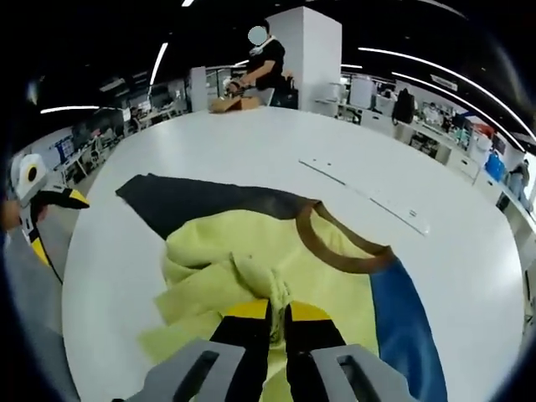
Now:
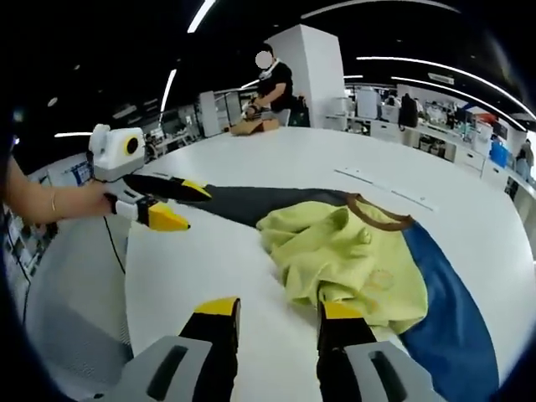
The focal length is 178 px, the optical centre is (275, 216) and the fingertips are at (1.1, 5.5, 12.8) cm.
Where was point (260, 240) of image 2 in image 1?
[162, 263]
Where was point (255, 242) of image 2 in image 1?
[158, 263]
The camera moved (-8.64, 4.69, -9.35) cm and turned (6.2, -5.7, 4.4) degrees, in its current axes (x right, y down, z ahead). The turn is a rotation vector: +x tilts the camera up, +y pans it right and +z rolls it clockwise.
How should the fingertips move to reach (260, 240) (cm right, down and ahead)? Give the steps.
In image 1: (162, 263)
Lens distortion: too large to triangulate
Depth by eye ~ 26.7 cm
Right of the camera = (x - centre x) * depth / focal length = (260 - 275) * 26.7 / 178 = -2.2 cm
Down from the camera = (y - centre y) * depth / focal length = (240 - 216) * 26.7 / 178 = 3.6 cm
From the fingertips = (right, down, depth) - fingertips = (-2.2, 3.6, 26.7) - (1.1, 5.5, 12.8) = (-3.3, -1.9, 13.9) cm
Between the fingers? no
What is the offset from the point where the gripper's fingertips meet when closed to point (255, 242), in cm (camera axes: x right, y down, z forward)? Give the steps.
In image 1: (158, 263)
Lens distortion: too large to triangulate
Depth by eye ~ 26.3 cm
Right of the camera = (x - centre x) * depth / focal length = (255 - 275) * 26.3 / 178 = -3.0 cm
Down from the camera = (y - centre y) * depth / focal length = (242 - 216) * 26.3 / 178 = 3.8 cm
From the fingertips = (right, down, depth) - fingertips = (-3.0, 3.8, 26.3) - (1.1, 5.5, 12.8) = (-4.1, -1.7, 13.5) cm
Between the fingers? no
